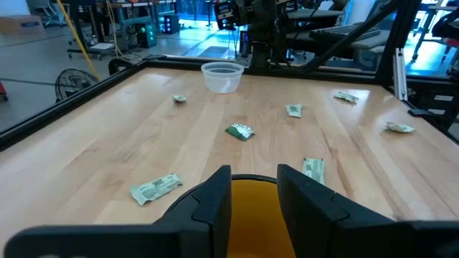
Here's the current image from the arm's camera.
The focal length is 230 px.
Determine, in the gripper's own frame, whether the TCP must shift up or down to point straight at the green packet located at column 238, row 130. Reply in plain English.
To aim directly at the green packet located at column 238, row 130, the end effector must shift, in its own frame, down.

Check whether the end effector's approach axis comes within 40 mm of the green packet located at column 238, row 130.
no

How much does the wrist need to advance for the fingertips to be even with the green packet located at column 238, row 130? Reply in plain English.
The along-axis distance from the fingertips to the green packet located at column 238, row 130 works out to 11.2 in.

